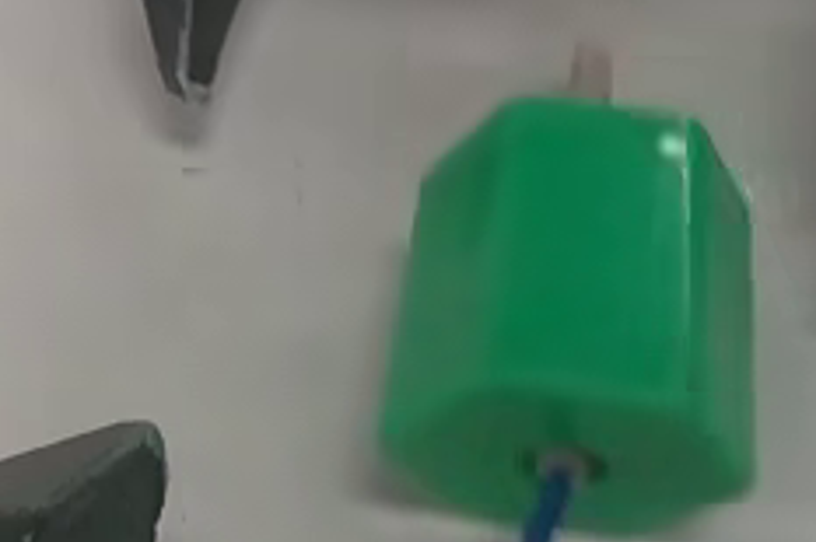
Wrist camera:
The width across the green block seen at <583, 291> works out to 31 mm.
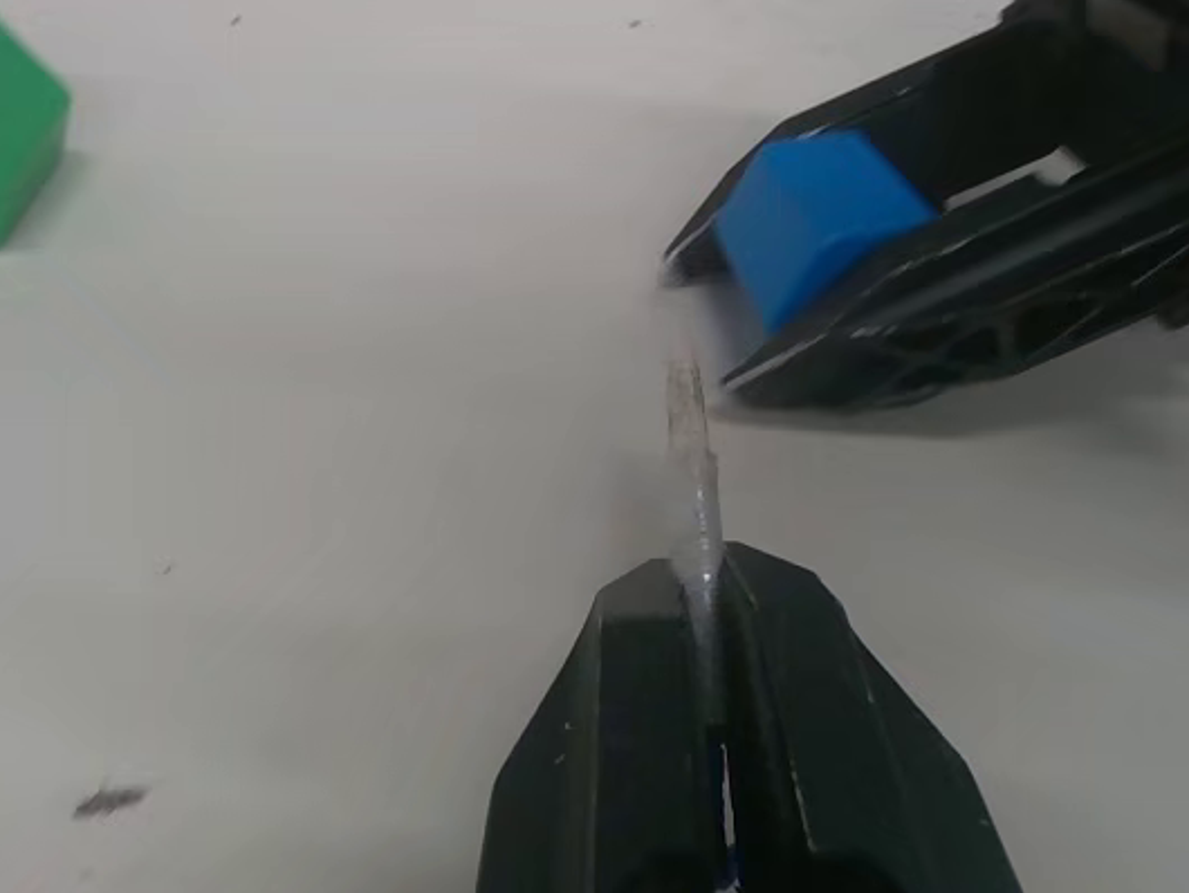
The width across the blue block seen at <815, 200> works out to 29 mm.
